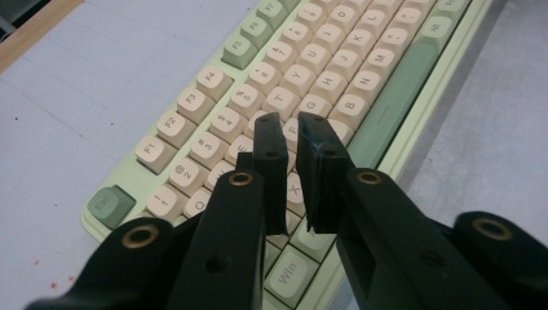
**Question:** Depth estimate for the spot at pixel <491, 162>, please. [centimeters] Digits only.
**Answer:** 15.6

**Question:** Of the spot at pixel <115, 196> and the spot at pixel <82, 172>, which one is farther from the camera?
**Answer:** spot at pixel <82, 172>

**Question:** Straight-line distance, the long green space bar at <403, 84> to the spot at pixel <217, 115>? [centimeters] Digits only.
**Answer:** 10.7

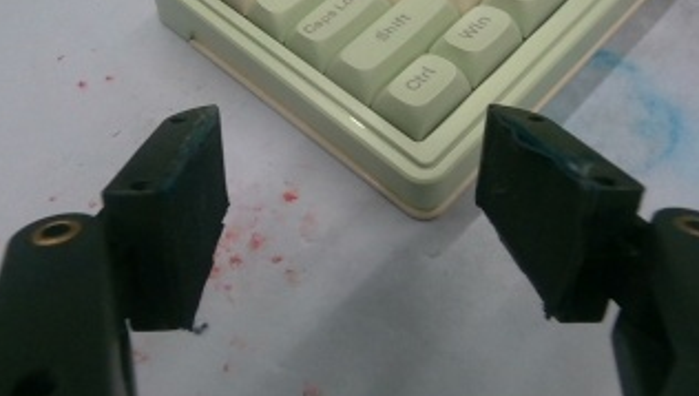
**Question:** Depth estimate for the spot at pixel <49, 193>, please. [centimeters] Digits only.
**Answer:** 16.7

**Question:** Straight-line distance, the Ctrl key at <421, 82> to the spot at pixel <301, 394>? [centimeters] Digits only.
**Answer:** 8.7

